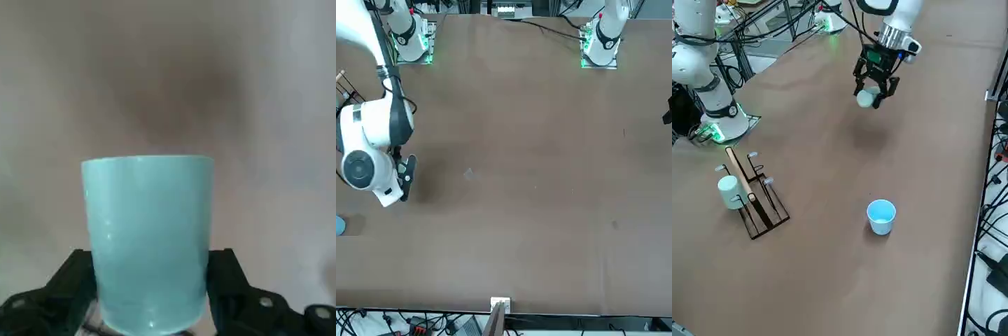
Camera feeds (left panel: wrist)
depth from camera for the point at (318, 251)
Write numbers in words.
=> thirty-five centimetres
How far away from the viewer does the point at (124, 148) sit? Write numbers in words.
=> thirty-five centimetres
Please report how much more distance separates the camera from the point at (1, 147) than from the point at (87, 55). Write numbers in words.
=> ten centimetres
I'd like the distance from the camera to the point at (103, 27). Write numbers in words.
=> twenty-nine centimetres
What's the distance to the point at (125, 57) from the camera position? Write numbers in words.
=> thirty centimetres
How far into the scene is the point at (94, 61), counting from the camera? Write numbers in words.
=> thirty-one centimetres
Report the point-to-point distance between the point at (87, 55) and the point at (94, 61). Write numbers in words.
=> one centimetre
